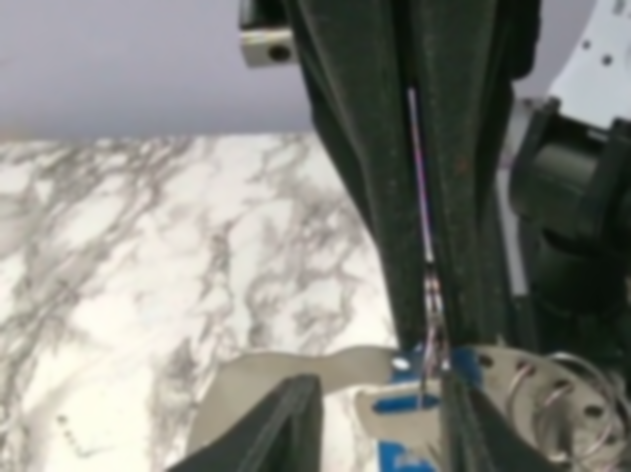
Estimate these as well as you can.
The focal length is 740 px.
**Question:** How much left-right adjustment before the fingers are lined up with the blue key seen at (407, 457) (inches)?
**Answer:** 0.2 in right

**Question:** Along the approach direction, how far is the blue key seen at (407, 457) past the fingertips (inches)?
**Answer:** 0.2 in

